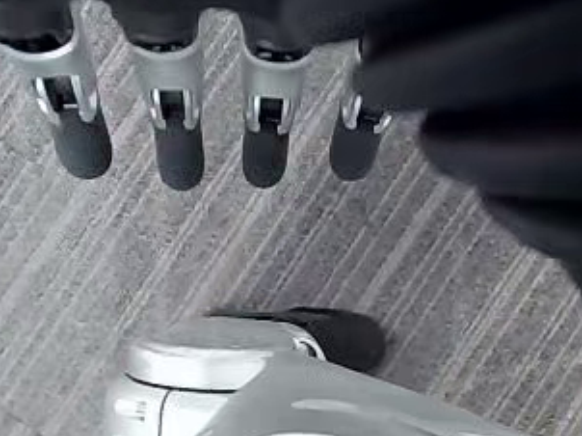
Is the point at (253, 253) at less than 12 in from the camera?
Nope.
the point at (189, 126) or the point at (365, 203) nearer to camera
The nearer one is the point at (189, 126).
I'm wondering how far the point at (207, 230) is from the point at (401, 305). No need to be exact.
Somewhere around 8 in.
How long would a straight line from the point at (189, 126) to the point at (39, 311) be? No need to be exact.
About 17 in apart.
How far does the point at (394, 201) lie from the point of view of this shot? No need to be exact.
22 in or so.
